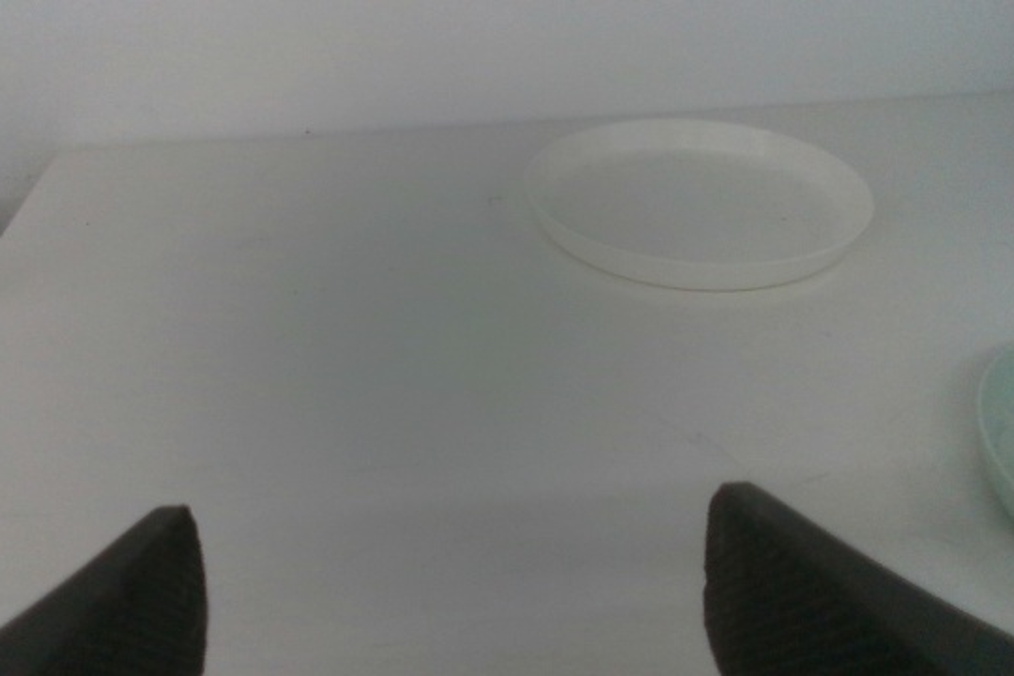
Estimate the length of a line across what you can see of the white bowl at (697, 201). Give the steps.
Actual span ~ 19.2 cm
Edges: (522, 192), (872, 219)
Span in the image = sqrt((872 - 522)**2 + (219 - 192)**2) = 351 px
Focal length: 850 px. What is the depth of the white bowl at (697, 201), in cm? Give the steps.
Depth = focal length * actual span / span in the image = 850 * 19.2 / 351 = 46.5 cm
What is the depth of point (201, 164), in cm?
59.1
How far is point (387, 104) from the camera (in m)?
0.610
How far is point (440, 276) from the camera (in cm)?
45.4
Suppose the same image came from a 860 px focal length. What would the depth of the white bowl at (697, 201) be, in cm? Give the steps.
Depth = focal length * actual span / span in the image = 860 * 19.2 / 351 = 47.0 cm
